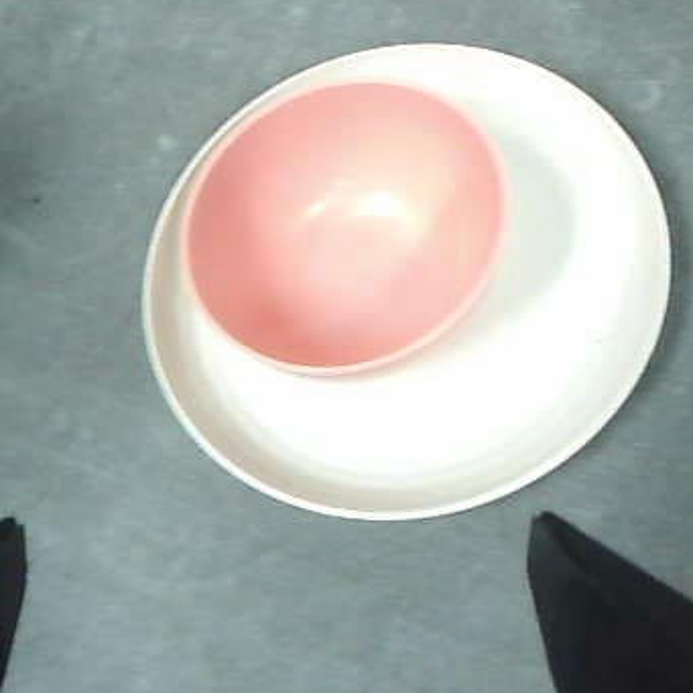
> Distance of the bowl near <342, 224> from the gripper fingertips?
Approximately 28.8 cm.
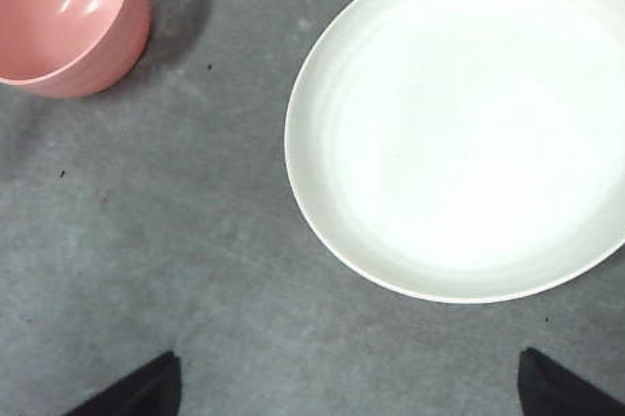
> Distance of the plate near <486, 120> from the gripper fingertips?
Approximately 24.2 cm.
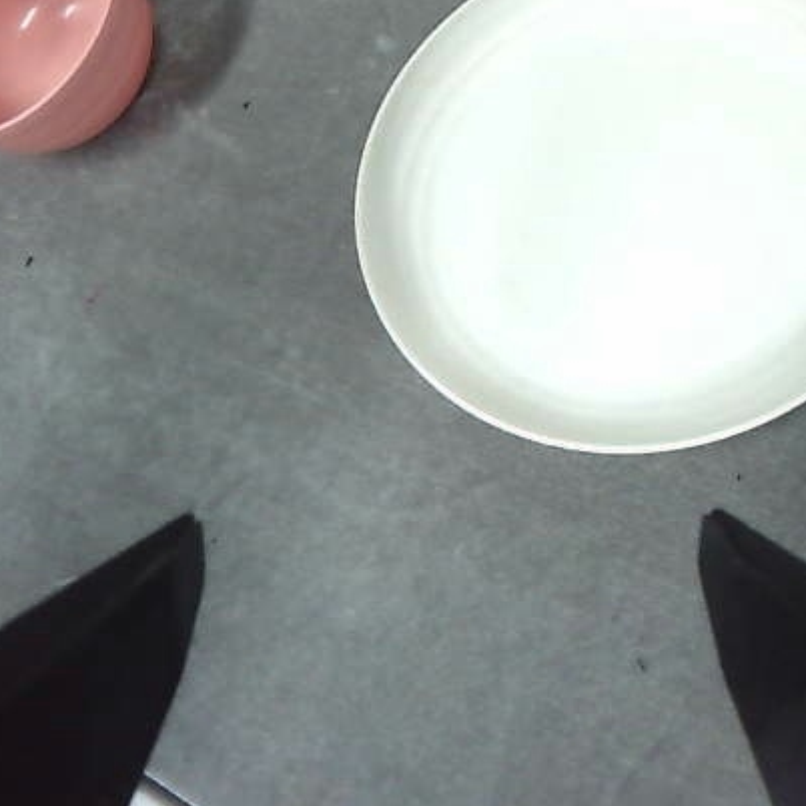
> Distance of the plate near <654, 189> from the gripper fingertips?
Approximately 24.1 cm.
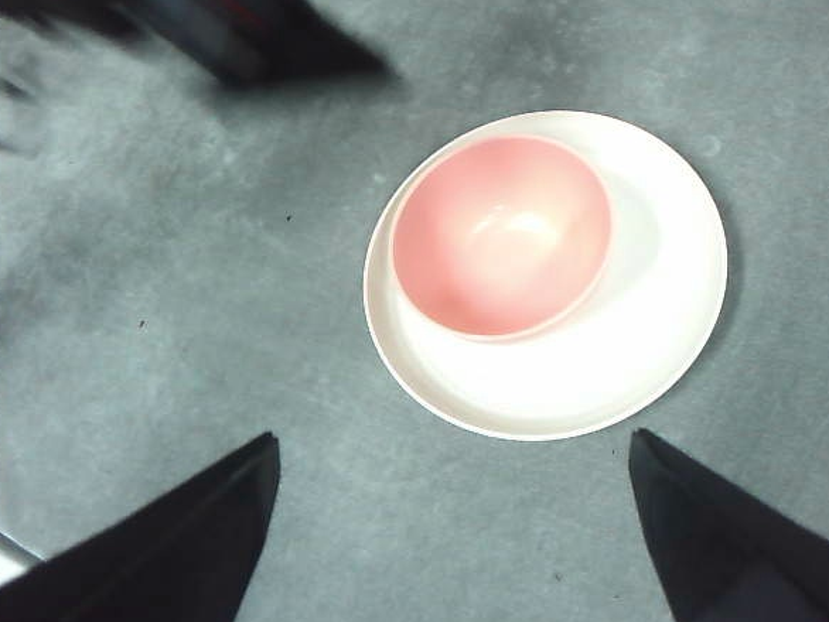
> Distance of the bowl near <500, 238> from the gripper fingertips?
Approximately 28.7 cm.
